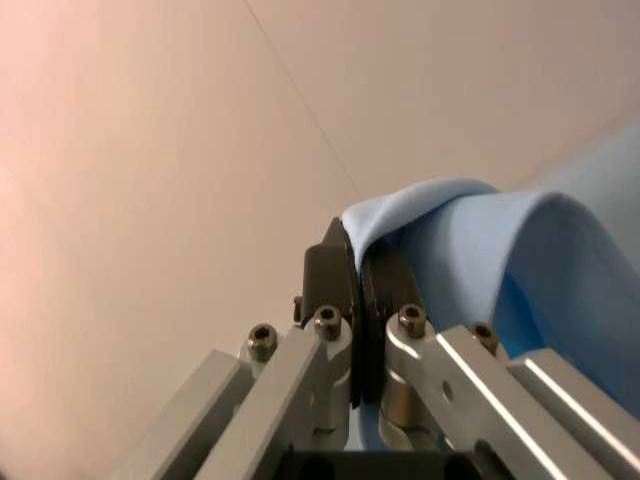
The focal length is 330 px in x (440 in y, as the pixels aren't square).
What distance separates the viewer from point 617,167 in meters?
0.468

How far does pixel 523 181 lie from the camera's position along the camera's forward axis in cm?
55.1

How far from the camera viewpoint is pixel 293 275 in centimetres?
85.4

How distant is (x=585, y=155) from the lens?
49.9 cm

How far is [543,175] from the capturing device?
0.534m

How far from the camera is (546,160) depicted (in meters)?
0.526

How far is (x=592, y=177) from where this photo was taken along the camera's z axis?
0.475 metres
